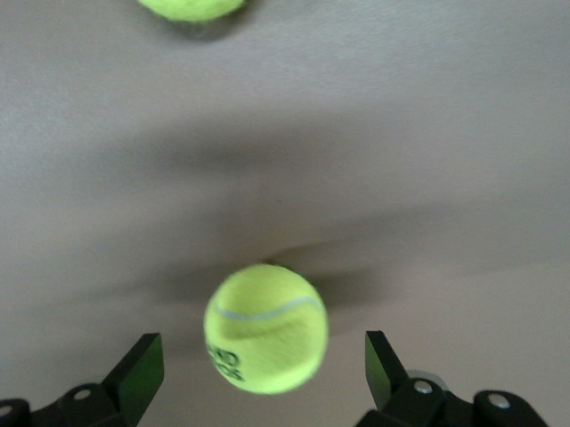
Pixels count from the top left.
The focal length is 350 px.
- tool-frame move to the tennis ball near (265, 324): Right: 0.001 m, then up: 0.008 m, then back: 0.001 m.
